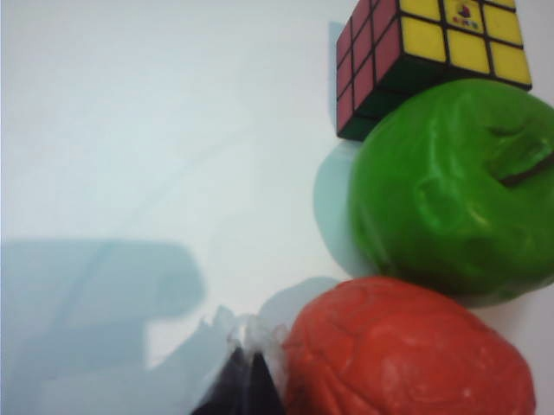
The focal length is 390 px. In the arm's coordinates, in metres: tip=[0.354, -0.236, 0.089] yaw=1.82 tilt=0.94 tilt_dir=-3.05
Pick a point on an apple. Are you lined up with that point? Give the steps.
Apple: at (454, 186)
Going straight down, the gripper lands at: (226, 370)
Error right in the image ≈ 0.055 m
Error up in the image ≈ 0.049 m
Image right, in the arm's axes = (cos(yaw), sin(yaw)) = (cos(1.82), sin(1.82)) = (-0.247, 0.969)
Image up, in the arm's axes = (-sin(yaw), cos(yaw)) = (-0.969, -0.247)
Move = error right × image right + error up × image up = 0.055 × (-0.247, 0.969) + 0.049 × (-0.969, -0.247) = (-0.061, 0.041) m
New position = tip + move = (0.354, -0.236) + (-0.061, 0.041) = (0.293, -0.195) m
Distance to move = √((-0.061)² + 0.041²) = 0.073 m
Lined up (within 0.02 m)? 0.073 ≥ 0.02, so no
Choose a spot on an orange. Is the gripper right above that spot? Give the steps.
Orange: at (408, 349)
Going straight down, the gripper lands at: (226, 370)
Error right in the image ≈ 0.035 m
Error up in the image ≈ 0.004 m
Image right, in the arm's axes = (cos(yaw), sin(yaw)) = (cos(1.82), sin(1.82)) = (-0.247, 0.969)
Image up, in the arm's axes = (-sin(yaw), cos(yaw)) = (-0.969, -0.247)
Move = error right × image right + error up × image up = 0.035 × (-0.247, 0.969) + 0.004 × (-0.969, -0.247) = (-0.013, 0.033) m
New position = tip + move = (0.354, -0.236) + (-0.013, 0.033) = (0.341, -0.203) m
Distance to move = √((-0.013)² + 0.033²) = 0.035 m
Lined up (within 0.02 m)? 0.035 ≥ 0.02, so no
